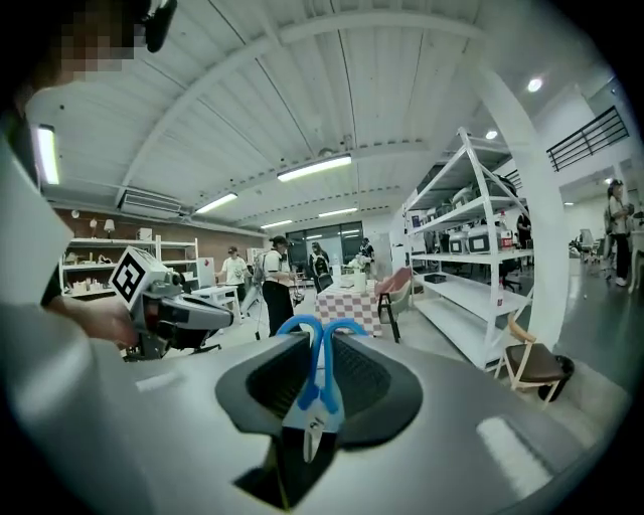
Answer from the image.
Could you tell me how far apart the surface at (227, 139) and the surface at (332, 298) really are (m)? 2.51 m.
What's the camera depth reading for the surface at (345, 245) (m)? 5.14 m.
What's the depth to the surface at (226, 183) (m)? 2.67 m.
Tell me how far it is between the surface at (243, 340) and the surface at (345, 245). (Unit: m) 4.08 m.
Okay, the surface at (386, 236) versus the surface at (207, 213): which one's closer to the camera? The surface at (207, 213).
